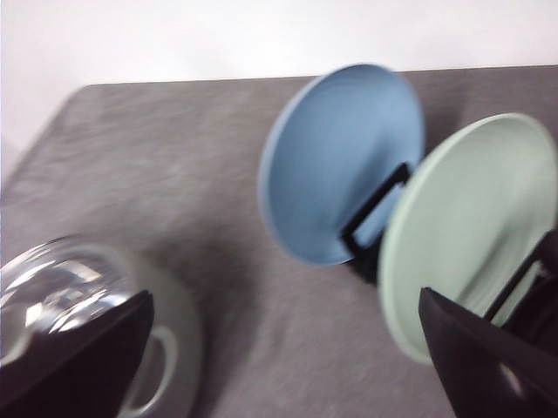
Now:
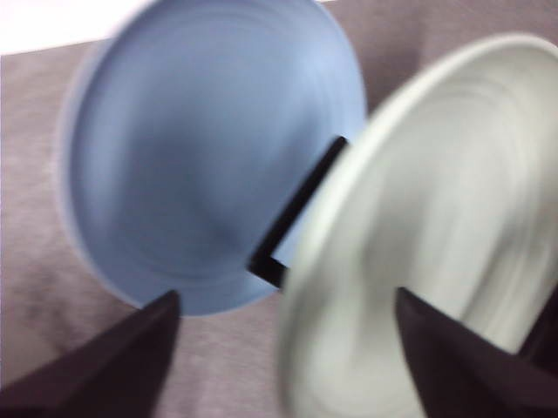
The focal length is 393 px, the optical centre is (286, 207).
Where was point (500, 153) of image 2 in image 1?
[503, 176]
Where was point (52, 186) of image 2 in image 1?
[176, 183]
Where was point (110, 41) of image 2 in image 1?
[298, 97]
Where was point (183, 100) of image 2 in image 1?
[317, 130]
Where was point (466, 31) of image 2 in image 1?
[494, 103]
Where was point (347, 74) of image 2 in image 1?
[412, 124]
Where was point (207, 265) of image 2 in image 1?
[312, 233]
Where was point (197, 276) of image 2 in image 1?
[306, 239]
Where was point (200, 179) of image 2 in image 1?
[316, 179]
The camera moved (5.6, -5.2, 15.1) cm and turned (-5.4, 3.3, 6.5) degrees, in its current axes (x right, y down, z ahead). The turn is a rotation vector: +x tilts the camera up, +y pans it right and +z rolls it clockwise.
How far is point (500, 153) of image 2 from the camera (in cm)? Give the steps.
Match in image 1: (503, 176)
Lens distortion: small
Corrected for the turn = (503, 176) rotated by (5.4, -3.3, -6.5) degrees = (470, 117)
Shift in y = 117 - 153 = -36 px
Pixels from centre = 117 - 207 = -90 px
Depth = (focal length * move down - pixels from centre * move ahead) / shift = (393 * (-5.2) - (-90) * 15.1) / (-36) = (-2043.6 - (-1359)) / (-36) = -684.6 / (-36) = 19.0 cm
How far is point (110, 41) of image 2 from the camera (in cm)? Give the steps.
Match in image 1: (298, 97)
Lens distortion: small
Corrected for the turn = (298, 97) rotated by (5.4, -3.3, -6.5) degrees = (260, 56)
Shift in x = 260 - 110 = 150 px
Pixels from centre = 260 - 286 = -26 px
Depth = (focal length * move right - pixels from centre * move ahead) / shift = (393 * 5.6 - (-26) * 15.1) / 150 = (2200.8 - (-392.6)) / 150 = 2593.4 / 150 = 17.3 cm
